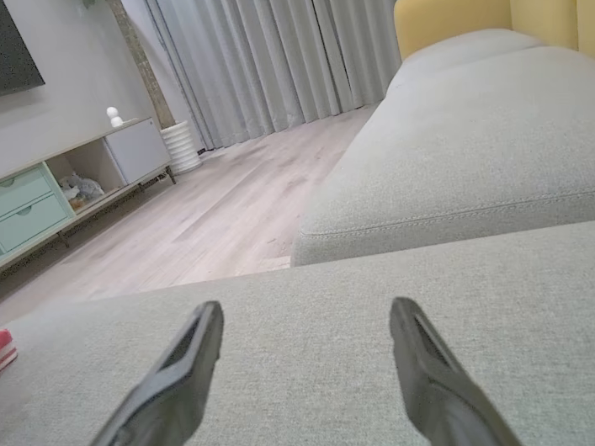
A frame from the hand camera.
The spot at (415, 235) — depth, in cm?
The depth is 51 cm.
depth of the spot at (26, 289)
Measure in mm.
That's 1924 mm.
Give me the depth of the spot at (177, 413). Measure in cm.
7 cm from the camera.
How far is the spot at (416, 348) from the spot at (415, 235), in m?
It's about 0.44 m.
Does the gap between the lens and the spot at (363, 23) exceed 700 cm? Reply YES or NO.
NO.
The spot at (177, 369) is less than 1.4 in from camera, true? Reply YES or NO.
NO.
